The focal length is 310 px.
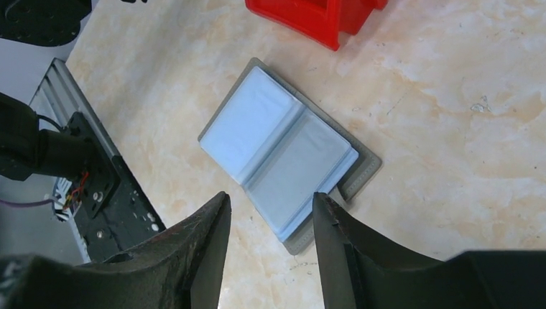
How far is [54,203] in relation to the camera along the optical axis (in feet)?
1.621

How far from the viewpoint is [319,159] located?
24.6 cm

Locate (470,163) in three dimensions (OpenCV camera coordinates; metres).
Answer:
(0.130, 0.006, 0.200)

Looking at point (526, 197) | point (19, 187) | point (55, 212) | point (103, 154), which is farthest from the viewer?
point (19, 187)

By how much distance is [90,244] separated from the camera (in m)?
0.413

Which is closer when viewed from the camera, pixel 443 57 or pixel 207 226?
pixel 207 226

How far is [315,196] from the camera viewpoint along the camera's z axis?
0.138 meters

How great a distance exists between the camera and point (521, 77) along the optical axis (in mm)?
193

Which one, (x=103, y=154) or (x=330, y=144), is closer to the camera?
(x=330, y=144)

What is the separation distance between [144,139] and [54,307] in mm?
403

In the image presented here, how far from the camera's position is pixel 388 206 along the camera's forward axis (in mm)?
223

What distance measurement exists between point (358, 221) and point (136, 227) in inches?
13.44

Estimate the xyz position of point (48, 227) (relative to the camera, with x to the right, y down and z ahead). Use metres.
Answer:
(-0.352, 0.115, 0.492)

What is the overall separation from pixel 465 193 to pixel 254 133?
0.171 meters

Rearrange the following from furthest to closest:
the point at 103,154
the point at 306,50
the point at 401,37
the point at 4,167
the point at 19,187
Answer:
1. the point at 19,187
2. the point at 103,154
3. the point at 4,167
4. the point at 306,50
5. the point at 401,37

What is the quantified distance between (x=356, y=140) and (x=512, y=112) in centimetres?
10.3

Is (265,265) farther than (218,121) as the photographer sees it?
No

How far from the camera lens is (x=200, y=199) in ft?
1.086

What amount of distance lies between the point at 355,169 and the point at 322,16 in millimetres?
120

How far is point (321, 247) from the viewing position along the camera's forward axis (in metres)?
0.119

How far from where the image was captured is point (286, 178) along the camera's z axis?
0.260 meters

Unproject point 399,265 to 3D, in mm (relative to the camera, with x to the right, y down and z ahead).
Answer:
(26, 23, 63)
